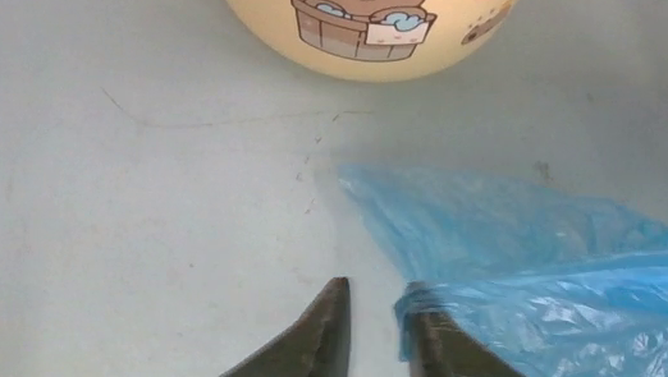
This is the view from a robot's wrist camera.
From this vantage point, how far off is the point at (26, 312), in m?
0.294 m.
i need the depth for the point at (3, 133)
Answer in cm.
33.1 cm from the camera.
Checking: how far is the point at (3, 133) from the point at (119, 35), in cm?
Roughly 9.0 cm in a straight line.
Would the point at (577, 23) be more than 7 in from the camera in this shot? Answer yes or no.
yes
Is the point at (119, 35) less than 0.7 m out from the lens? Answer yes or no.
yes
